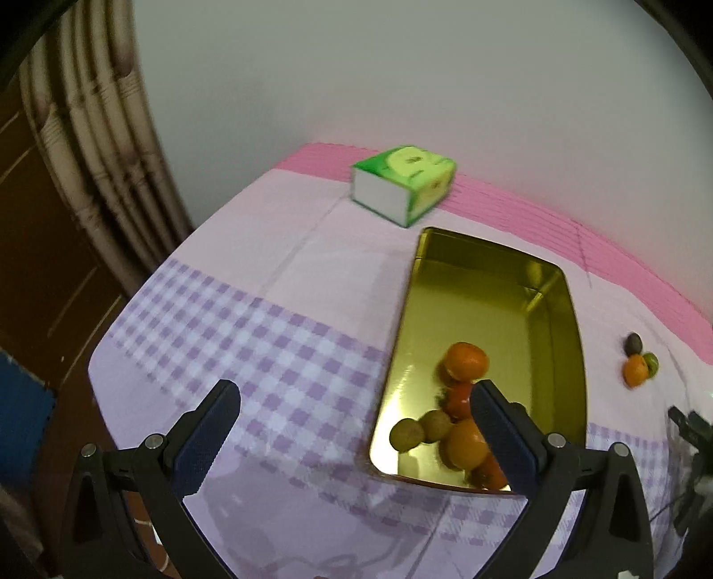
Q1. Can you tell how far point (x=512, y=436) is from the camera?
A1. about 6.8 cm

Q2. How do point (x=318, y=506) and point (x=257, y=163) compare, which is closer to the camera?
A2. point (x=318, y=506)

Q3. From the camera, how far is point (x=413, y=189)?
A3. about 30.2 cm

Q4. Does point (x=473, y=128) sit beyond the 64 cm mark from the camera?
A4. no

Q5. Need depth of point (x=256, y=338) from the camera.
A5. about 24.8 cm

